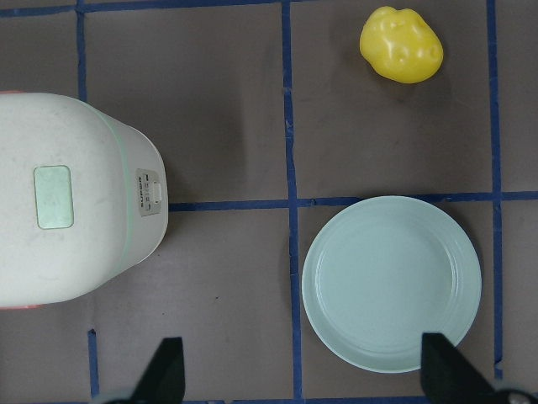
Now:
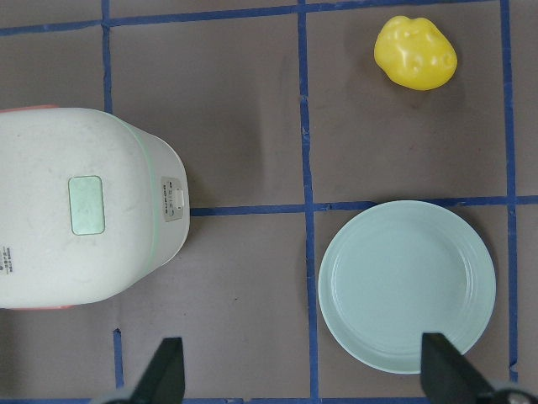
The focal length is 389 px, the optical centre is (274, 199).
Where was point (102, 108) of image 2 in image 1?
[75, 96]
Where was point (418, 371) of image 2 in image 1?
[407, 370]
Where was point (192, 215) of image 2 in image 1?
[171, 210]
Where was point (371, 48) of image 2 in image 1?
[356, 39]
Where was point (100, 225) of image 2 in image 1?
[68, 219]
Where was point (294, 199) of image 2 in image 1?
[277, 194]
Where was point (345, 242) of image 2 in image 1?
[330, 239]
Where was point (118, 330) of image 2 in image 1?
[92, 331]
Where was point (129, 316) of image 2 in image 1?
[104, 317]
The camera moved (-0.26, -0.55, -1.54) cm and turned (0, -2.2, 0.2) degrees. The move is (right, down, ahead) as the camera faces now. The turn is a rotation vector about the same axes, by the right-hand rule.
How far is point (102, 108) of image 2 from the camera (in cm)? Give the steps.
Match in image 1: (75, 96)
Lens distortion: small
With the camera's turn undone = (75, 96) rotated by (0, 2.2, -0.2) degrees = (93, 99)
Disparity in x = 93 - 102 = -9 px, too small to triangulate
Estimated depth: about 49.2 cm
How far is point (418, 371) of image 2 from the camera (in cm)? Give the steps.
Match in image 1: (407, 370)
Lens distortion: small
With the camera's turn undone = (407, 370) rotated by (0, 2.2, -0.2) degrees = (425, 372)
Disparity in x = 425 - 418 = 7 px, too small to triangulate
Estimated depth: about 45.6 cm
